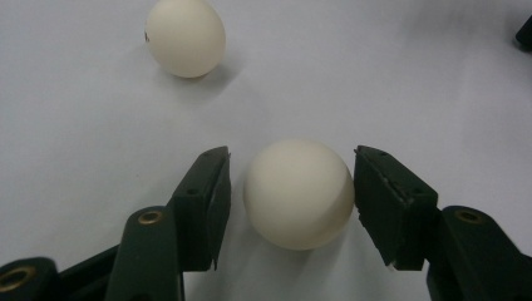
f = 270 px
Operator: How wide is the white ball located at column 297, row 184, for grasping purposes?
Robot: About 1.3 inches.
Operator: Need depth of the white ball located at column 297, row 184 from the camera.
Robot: About 3.0 inches.
